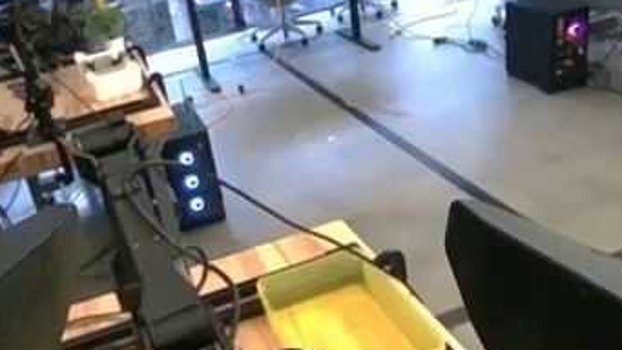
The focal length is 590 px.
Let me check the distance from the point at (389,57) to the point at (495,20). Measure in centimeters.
91.6
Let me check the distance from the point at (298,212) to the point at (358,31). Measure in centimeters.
264.1
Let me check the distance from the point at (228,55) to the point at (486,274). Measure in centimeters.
519.0
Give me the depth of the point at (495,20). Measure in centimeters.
480.7
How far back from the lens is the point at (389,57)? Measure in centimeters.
460.0
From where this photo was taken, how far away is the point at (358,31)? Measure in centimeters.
505.7
